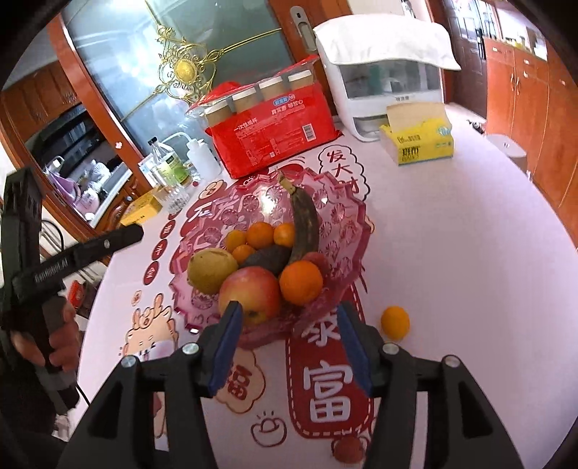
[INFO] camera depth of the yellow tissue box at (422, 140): 31.7 centimeters.
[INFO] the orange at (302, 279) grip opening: 4.3 centimeters.
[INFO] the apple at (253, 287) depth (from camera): 20.3 centimeters.
